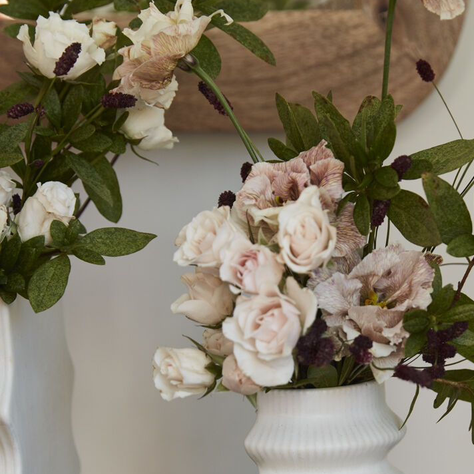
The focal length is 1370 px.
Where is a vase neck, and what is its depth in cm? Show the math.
Pixel: (321, 427)
Edges: (247, 435), (397, 421)
Size in pixels = √((397 − 247)² + (435 − 421)²) = 151 px
Physical size ≈ 9.6 cm
Depth = focal length × physical size / size in pixels = 1370 × 9.6 / 151 = 87.1 cm
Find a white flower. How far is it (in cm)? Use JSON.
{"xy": [160, 50], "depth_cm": 85.3}
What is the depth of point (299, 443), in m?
0.87
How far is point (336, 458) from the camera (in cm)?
87.5
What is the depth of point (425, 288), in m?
0.83
